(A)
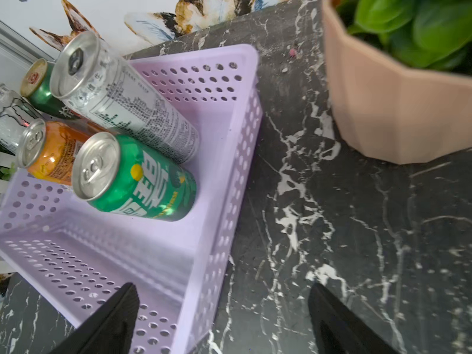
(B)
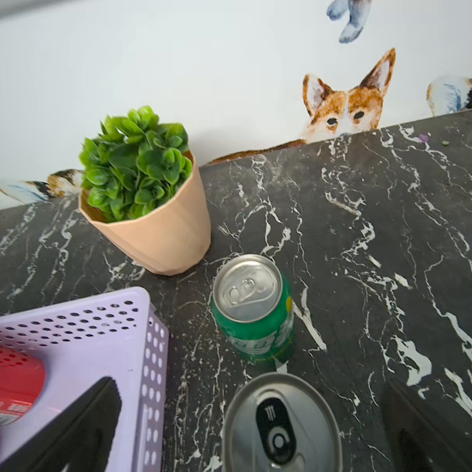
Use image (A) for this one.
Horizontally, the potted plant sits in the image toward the right.
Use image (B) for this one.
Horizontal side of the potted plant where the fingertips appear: right
